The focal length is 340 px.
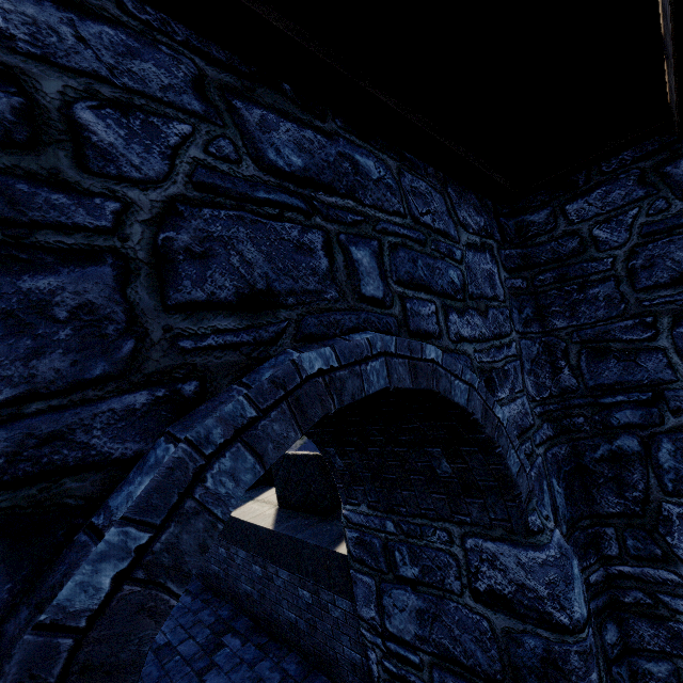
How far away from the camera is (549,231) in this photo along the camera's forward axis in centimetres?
377

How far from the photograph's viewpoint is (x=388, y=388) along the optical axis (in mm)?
1808

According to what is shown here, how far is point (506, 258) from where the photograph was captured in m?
3.74

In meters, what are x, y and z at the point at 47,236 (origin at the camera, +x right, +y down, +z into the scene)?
(-0.87, -0.31, 1.00)

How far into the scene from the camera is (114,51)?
4.11 ft

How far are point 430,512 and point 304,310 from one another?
2552mm

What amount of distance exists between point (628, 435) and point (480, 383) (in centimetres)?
214

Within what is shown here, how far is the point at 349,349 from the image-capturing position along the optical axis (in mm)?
1630

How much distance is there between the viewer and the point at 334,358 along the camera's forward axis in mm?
1553

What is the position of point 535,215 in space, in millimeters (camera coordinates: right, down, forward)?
(2172, -1418, 3830)

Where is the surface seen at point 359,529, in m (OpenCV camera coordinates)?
(0.20, 2.14, 3.87)

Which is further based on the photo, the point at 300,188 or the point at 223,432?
the point at 300,188

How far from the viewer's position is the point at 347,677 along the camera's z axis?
4.22 metres

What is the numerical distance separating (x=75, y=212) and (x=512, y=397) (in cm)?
325

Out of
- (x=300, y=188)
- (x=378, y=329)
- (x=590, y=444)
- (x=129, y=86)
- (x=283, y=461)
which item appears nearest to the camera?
(x=129, y=86)

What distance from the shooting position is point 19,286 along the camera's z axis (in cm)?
94

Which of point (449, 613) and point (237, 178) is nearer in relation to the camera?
point (237, 178)

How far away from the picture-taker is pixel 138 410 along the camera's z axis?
107 cm

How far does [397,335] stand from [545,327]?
255 centimetres

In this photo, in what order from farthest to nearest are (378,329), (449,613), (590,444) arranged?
(590,444) > (449,613) > (378,329)

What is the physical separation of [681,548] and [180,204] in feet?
16.0

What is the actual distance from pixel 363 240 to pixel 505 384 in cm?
193

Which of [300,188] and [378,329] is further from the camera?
[378,329]
